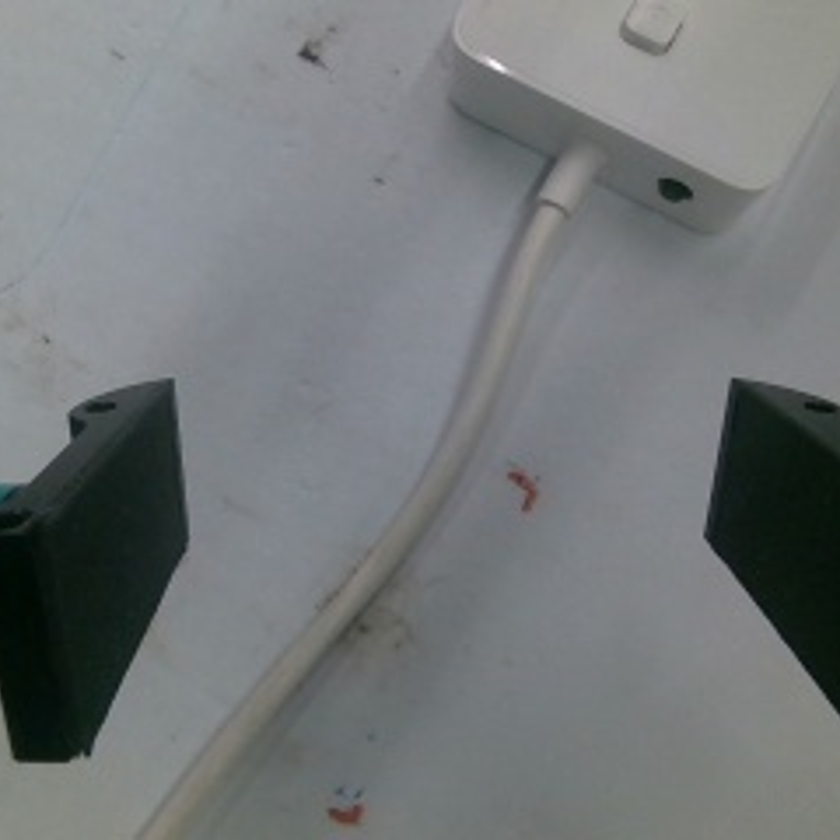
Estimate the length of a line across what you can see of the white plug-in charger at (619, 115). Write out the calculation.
Physical span ~ 8.4 cm
Edges: (467, 115), (817, 115)
Span in pixels = 817 - 467 = 350 px
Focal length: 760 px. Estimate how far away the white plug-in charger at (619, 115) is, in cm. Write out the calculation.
Distance = focal length * physical span / span in pixels = 760 * 8.4 / 350 = 18.2 cm
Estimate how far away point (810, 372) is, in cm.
19.6
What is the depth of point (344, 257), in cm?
21.0
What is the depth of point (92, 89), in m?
0.222
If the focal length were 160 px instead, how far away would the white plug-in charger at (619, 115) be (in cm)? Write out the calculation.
Distance = focal length * physical span / span in pixels = 160 * 8.4 / 350 = 3.8 cm
